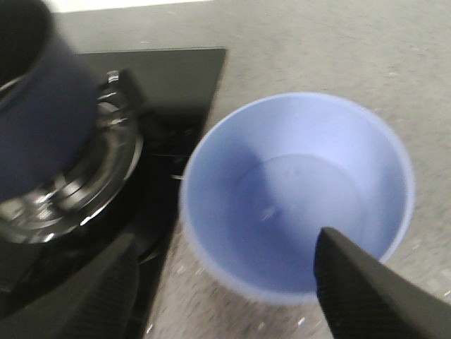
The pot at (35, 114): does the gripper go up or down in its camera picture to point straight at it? Up.
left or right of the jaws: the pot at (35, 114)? Left.
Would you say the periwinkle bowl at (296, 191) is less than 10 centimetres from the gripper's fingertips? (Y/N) N.
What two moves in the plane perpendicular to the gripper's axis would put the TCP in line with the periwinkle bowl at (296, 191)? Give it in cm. 5.9 centimetres right, 5.5 centimetres down.
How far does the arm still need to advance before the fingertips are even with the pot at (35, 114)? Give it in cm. 14.6 centimetres.
